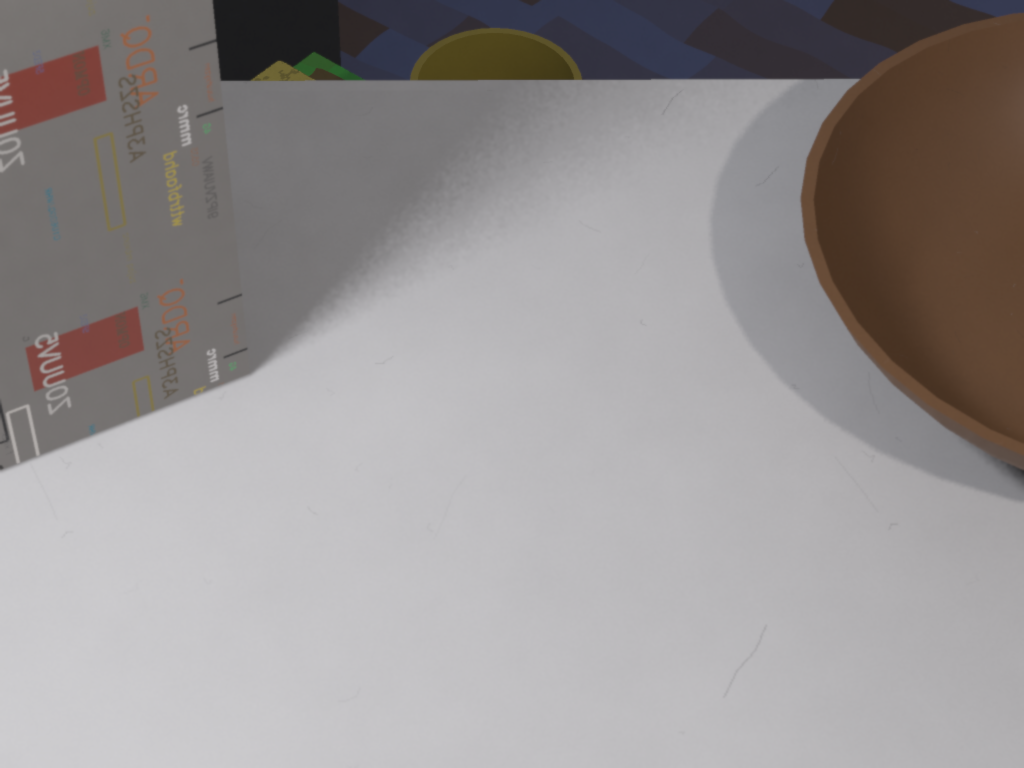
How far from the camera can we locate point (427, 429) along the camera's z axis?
51.2 cm

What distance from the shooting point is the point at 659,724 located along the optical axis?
460 mm

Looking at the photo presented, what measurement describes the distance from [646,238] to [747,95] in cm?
6.1

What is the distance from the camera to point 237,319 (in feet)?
1.661

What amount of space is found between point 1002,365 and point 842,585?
74mm

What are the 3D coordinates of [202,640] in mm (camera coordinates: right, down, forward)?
(-65, 54, 472)

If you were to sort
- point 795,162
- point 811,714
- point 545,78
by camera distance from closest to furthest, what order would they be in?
1. point 811,714
2. point 795,162
3. point 545,78

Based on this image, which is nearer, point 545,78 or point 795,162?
point 795,162

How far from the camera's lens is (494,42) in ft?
2.954

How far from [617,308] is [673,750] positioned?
0.124 meters

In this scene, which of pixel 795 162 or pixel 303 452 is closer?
pixel 303 452

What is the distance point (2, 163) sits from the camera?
0.441 m

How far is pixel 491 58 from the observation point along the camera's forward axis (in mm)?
905

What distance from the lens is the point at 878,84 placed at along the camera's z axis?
1.773 feet

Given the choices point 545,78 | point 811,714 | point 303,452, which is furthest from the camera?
point 545,78

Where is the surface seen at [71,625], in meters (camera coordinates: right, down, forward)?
(-0.092, 0.051, 0.474)

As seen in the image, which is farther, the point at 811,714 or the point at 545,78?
the point at 545,78

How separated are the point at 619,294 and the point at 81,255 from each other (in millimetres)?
136

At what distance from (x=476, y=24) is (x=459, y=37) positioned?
141.7cm

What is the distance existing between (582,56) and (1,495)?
1811mm

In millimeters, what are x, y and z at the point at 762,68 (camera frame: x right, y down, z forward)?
(250, -315, 2256)

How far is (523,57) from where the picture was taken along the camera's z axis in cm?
90.3

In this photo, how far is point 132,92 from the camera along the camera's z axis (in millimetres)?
446
